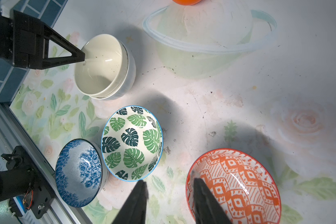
(1) Is the gap between the fingertips and the orange-red geometric-pattern bowl at column 233, row 187 smaller than 0.3 meters? Reply YES or NO.
Solution: YES
(2) To aim at the white bowl at column 131, row 74, must I shift up or down in what my camera sees?
Solution: up
(3) Work out how far left or right the white bowl at column 131, row 74 is from the claw. Measure in m.
Solution: left: 0.069 meters
(4) Robot self-check: advance 0.1 meters in gripper direction; still short of the white bowl at column 131, row 74? Reply YES or NO.
Solution: YES
